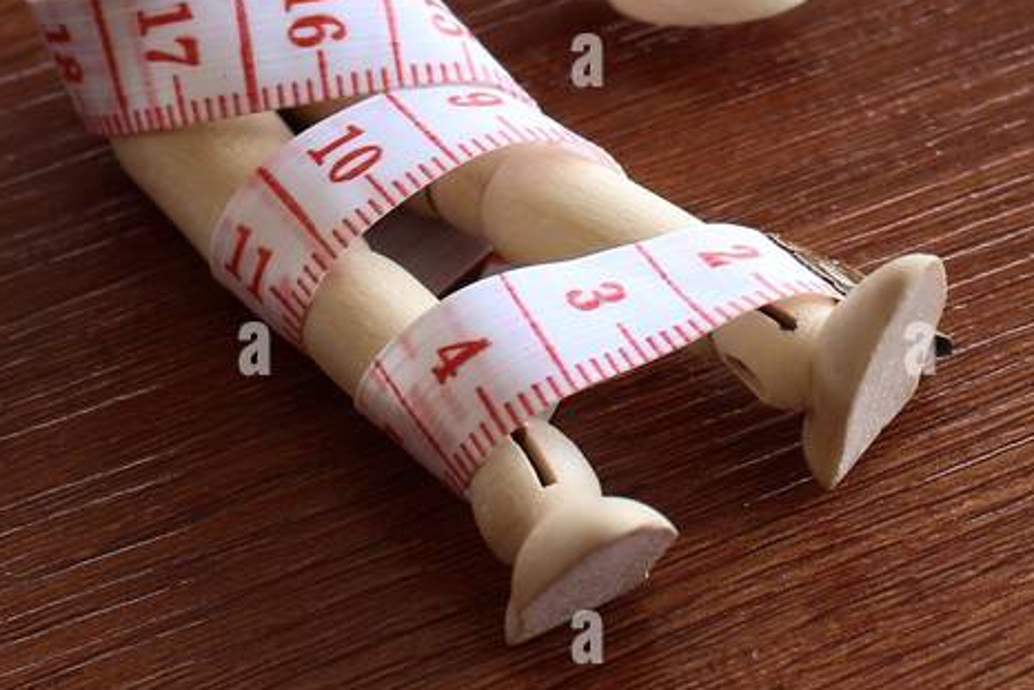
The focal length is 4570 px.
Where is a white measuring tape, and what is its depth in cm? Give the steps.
Location: (566, 333)
Endpoints: (371, 413), (779, 247)
Span in the image = √((779 - 371)² + (413 - 247)²) = 440 px
Real span ≈ 7.1 cm
Depth = focal length × real span / span in the image = 4570 × 7.1 / 440 = 73.7 cm
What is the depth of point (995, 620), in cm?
72.6
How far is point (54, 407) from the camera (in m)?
0.771
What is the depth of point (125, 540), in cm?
74.6
